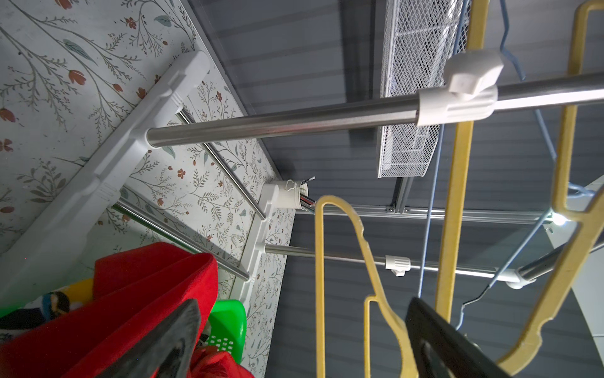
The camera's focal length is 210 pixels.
Lining my fingers up with the green basket at column 227, row 318 takes a sideways move of 13.5 cm left.
The depth of the green basket at column 227, row 318 is 38.6 cm.
